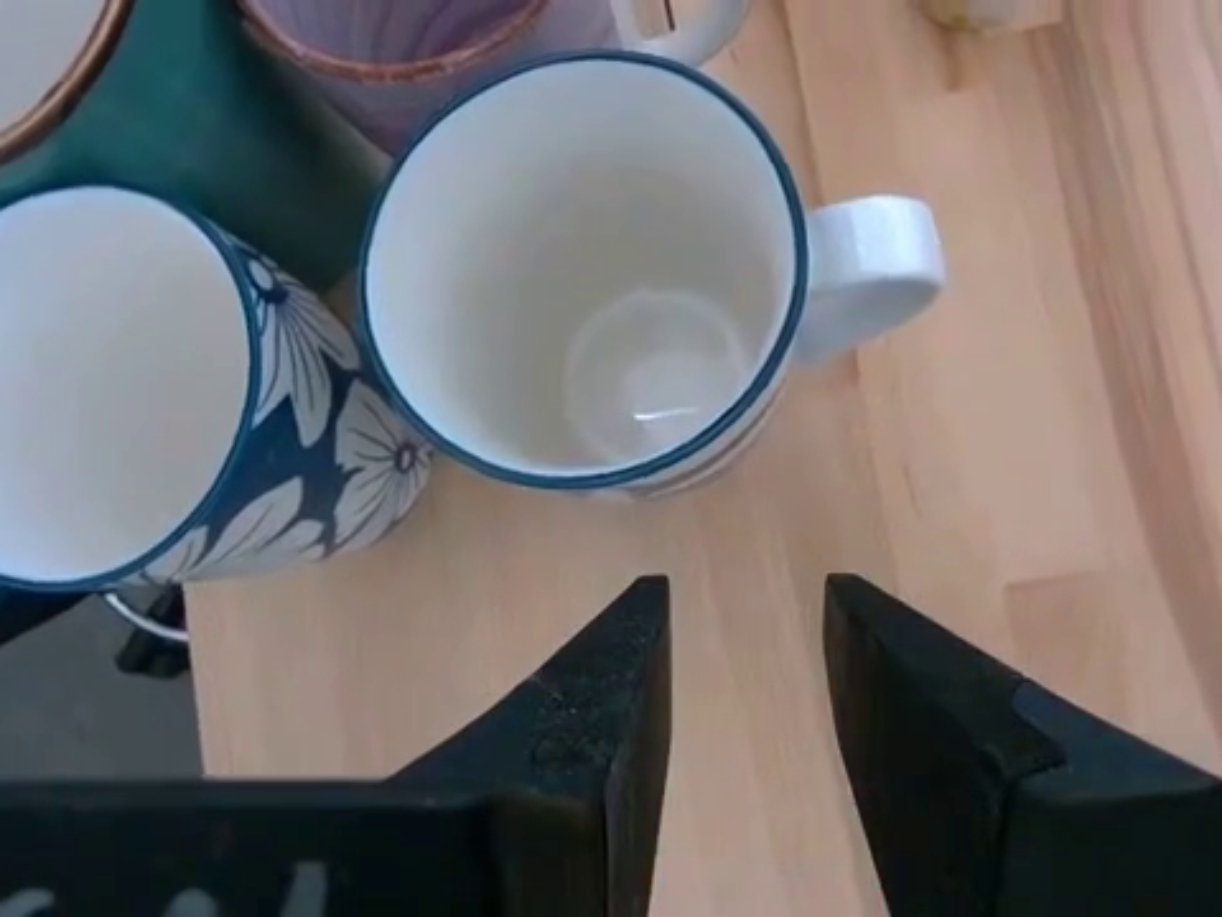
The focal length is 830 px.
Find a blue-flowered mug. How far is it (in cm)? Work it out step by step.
Position in the image: (151, 434)
Opposite edges: (125, 188), (174, 583)
Size in the image = √((174 − 125)² + (583 − 188)²) = 398 px
Real size ≈ 8.2 cm
Depth = focal length × real size ÷ size in the image = 830 × 8.2 ÷ 398 = 17.1 cm
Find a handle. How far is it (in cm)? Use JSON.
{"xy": [874, 233], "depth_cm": 15.7}
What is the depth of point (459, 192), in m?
0.166
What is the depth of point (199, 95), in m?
0.185
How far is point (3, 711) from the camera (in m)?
1.225
